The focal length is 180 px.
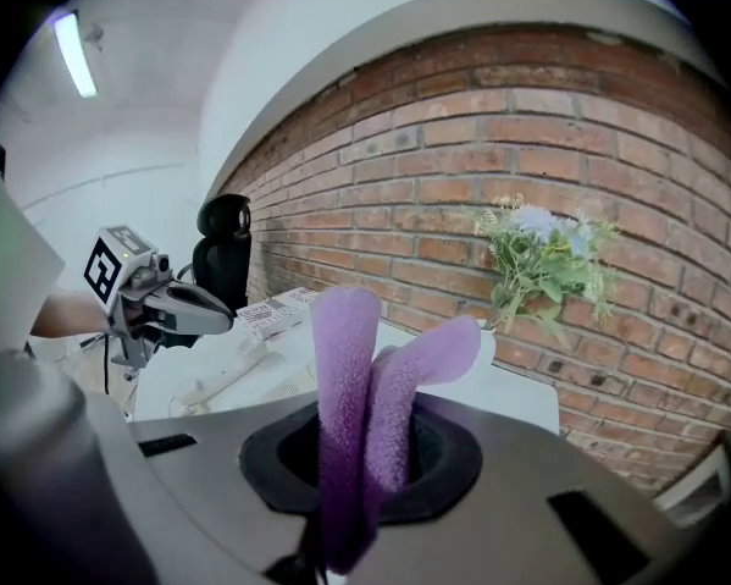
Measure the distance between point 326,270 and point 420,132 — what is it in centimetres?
48.0

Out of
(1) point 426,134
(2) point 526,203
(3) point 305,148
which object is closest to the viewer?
(2) point 526,203

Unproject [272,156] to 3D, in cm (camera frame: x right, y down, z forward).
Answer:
(-42.1, -61.8, 67.7)

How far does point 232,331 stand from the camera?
0.45m

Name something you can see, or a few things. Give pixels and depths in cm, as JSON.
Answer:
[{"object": "purple cloth", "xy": [347, 388], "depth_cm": 6.7}]

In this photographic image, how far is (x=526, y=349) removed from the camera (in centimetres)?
28.8

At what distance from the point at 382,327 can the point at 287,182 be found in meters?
0.67

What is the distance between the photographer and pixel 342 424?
6.1 centimetres

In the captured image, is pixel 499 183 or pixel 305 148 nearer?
pixel 499 183

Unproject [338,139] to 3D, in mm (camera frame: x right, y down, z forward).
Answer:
(-77, -435, 435)

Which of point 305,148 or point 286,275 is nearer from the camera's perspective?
point 305,148

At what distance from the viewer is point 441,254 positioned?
361 millimetres

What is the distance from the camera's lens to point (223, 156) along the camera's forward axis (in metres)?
0.76

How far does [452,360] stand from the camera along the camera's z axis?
8.5cm

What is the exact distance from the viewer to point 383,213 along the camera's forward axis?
0.42 meters

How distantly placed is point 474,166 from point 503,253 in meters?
0.18

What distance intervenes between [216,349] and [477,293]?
2.002ft

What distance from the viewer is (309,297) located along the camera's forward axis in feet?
1.94
